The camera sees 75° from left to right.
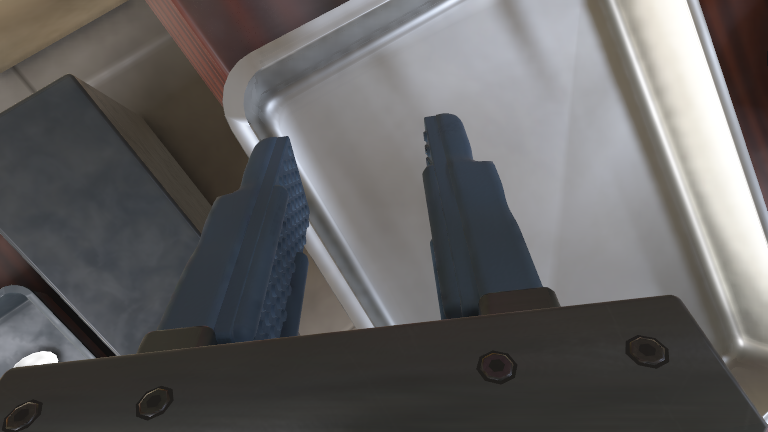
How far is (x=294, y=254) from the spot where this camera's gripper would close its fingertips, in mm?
37

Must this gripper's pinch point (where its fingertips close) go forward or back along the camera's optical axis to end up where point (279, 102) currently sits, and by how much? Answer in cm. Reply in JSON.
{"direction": "forward", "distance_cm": 9.0}

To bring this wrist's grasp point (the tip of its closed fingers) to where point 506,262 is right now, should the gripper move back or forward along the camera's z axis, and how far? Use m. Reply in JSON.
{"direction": "back", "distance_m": 0.064}

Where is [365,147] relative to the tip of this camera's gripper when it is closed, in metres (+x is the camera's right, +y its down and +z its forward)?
(-0.003, -0.021, 0.108)

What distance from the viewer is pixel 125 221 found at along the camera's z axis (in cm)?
56.5

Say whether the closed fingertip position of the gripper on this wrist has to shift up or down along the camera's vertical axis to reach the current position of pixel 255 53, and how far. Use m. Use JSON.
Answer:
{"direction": "up", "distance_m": 0.050}

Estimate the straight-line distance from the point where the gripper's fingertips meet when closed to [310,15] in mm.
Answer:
131

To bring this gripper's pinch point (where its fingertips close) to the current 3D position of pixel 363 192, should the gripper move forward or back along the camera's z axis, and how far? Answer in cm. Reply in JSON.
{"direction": "forward", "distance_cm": 11.0}

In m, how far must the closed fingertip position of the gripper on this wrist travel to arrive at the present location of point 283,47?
0.080

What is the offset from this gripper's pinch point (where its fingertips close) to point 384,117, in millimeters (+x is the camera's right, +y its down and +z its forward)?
(7, -37, 109)

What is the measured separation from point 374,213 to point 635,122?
7.15 inches

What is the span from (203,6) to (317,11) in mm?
54

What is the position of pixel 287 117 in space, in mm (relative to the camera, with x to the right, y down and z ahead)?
(-47, -48, 246)

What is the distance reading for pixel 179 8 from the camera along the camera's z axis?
0.230 meters

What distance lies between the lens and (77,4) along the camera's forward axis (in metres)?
0.916

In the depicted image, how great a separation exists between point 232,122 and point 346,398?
16.1cm

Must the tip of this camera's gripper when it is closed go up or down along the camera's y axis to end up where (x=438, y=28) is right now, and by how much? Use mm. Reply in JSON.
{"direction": "up", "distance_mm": 85}

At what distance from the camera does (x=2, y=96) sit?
0.993m

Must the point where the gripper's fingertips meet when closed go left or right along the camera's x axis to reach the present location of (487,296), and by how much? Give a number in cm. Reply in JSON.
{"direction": "right", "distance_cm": 2.3}

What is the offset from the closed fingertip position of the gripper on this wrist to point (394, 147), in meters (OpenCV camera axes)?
(0.012, -0.021, 0.113)
